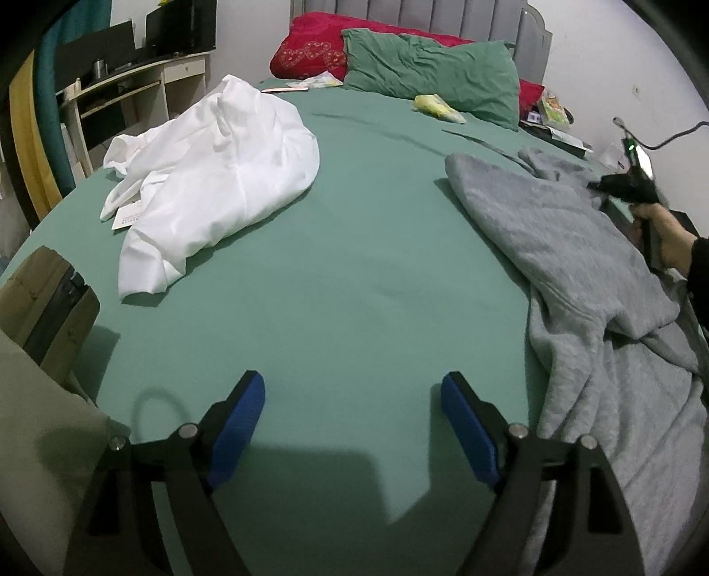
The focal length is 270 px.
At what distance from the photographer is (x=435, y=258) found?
18.5 cm

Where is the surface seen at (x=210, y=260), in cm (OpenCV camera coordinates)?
(-9.6, -2.8, 16.5)

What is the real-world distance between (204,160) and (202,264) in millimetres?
99

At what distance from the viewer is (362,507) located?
88mm

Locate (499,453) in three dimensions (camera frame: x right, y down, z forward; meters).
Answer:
(0.043, 0.044, 0.062)

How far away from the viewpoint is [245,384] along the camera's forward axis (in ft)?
0.320

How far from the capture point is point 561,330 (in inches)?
5.10

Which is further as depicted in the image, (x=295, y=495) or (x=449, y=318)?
(x=449, y=318)

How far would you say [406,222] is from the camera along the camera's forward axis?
0.687 ft

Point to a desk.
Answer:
[124, 93]

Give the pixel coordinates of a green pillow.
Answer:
[434,71]

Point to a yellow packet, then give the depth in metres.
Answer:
(438, 106), 0.534 metres

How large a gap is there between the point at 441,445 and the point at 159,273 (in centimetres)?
18.3

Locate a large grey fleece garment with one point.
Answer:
(575, 265)

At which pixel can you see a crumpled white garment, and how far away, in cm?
[212,177], 17.7 cm

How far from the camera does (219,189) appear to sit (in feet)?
0.569

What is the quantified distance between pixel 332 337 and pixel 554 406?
11.9 cm

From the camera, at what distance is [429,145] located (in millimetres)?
356

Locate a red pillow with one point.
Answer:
(310,49)

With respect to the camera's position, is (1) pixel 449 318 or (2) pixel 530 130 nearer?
(1) pixel 449 318

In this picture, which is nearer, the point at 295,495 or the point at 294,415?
the point at 295,495

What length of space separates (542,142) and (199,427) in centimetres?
116.8

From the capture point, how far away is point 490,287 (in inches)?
6.78
